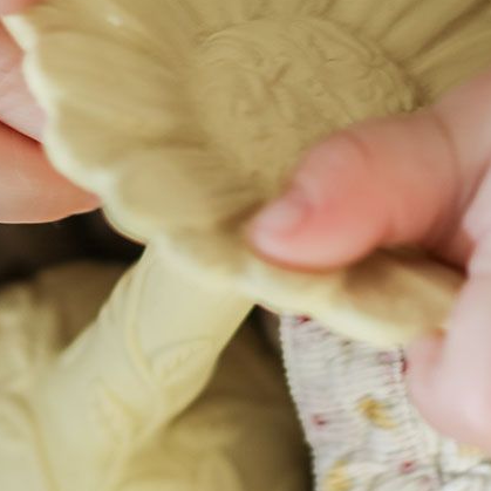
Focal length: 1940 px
What's the distance to the rattle flower head from the camera position? 0.201 m
Determine the distance from the flower center at [288, 90] to the rattle flower head at [266, 24]. 0.011 m
Determine whether the textured ball or the flower center is closer to the camera. The flower center
I need to know: is the rattle stem nearer the camera than the spot at pixel [99, 59] is? Nope
Next: the spot at pixel [129, 320] or the spot at pixel [409, 294], which is closer to the camera? The spot at pixel [409, 294]
Say the depth of the spot at pixel [75, 7]. 0.188 m
